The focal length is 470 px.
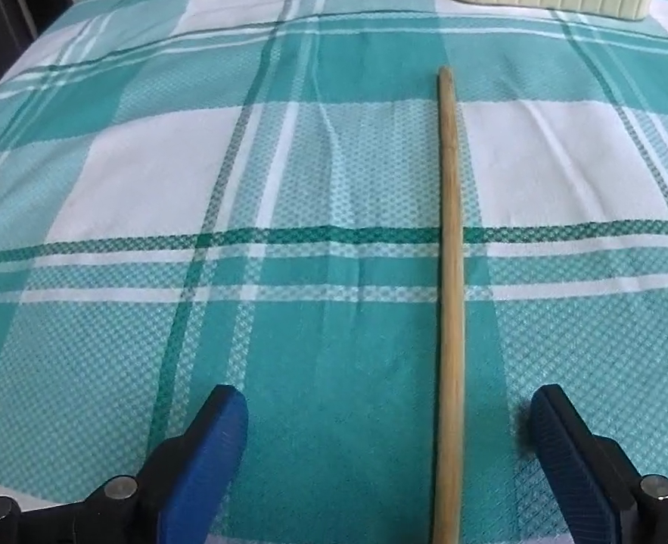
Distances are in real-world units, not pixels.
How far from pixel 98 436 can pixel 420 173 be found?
13.9 cm

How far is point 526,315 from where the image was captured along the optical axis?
12.7cm

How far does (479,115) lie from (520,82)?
0.037 metres

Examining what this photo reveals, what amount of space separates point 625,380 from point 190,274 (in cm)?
13.8

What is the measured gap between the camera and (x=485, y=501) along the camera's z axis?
9.9 cm

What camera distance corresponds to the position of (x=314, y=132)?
185mm

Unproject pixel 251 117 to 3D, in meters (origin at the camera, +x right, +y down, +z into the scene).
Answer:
(-0.037, -0.067, 0.196)

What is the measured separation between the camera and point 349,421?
4.56 inches

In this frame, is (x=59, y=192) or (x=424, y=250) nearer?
(x=424, y=250)

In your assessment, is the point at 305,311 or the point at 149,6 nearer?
the point at 305,311

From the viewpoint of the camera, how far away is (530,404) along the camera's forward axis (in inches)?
4.39

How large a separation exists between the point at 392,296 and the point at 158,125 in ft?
0.470

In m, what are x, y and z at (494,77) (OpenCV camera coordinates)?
(0.074, -0.092, 0.198)

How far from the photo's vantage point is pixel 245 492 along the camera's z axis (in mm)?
108

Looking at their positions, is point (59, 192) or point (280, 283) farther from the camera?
point (59, 192)

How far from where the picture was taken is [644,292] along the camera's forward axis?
12.5 cm

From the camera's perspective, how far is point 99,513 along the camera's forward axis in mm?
66

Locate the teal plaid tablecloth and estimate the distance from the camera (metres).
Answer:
[87, 225], 0.171 metres
